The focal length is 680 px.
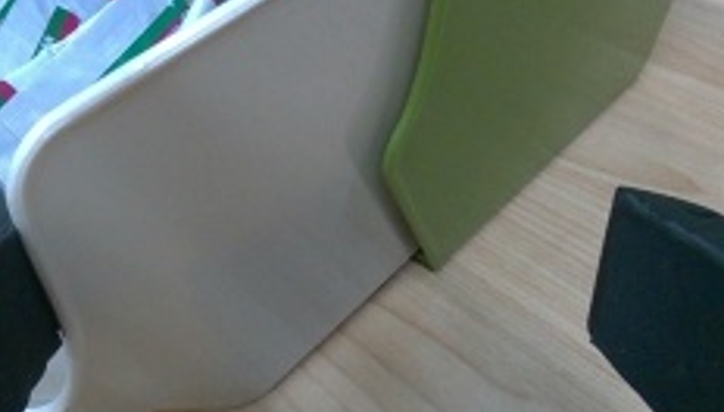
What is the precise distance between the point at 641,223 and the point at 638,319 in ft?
0.042

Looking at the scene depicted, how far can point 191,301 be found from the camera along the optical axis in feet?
0.333

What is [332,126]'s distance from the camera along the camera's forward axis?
0.103 metres

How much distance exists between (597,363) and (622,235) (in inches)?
3.83

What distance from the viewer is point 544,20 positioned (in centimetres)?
15.6

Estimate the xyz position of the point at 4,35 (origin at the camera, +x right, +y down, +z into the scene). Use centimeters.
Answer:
(-9.1, -4.4, 16.2)

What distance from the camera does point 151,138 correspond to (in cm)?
7.5

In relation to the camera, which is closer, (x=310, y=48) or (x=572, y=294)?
(x=310, y=48)

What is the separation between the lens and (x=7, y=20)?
0.535 ft

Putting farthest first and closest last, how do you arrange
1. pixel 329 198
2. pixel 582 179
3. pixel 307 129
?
pixel 582 179, pixel 329 198, pixel 307 129

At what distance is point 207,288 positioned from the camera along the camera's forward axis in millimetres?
103

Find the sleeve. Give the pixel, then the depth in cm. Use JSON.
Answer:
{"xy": [550, 23], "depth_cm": 15.9}

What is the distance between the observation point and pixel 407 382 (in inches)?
6.93

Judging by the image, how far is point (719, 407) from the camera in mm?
82

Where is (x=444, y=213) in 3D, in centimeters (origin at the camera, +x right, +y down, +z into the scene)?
(2.0, 0.2, 17.3)

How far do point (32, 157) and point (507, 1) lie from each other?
3.89 inches

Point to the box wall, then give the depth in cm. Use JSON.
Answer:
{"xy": [223, 226], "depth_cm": 9.6}

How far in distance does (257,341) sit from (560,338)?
8.5cm

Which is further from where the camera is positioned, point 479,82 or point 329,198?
point 479,82
